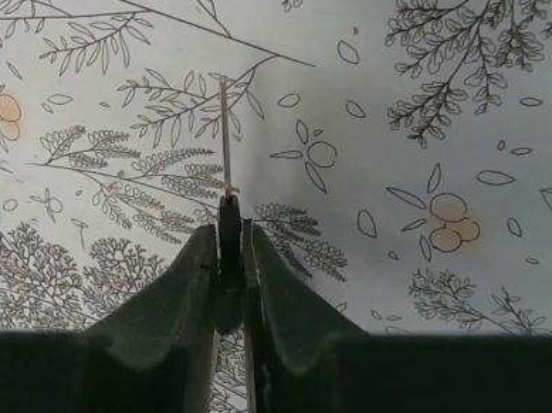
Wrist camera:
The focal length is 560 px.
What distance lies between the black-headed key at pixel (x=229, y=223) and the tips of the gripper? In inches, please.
0.4 inches
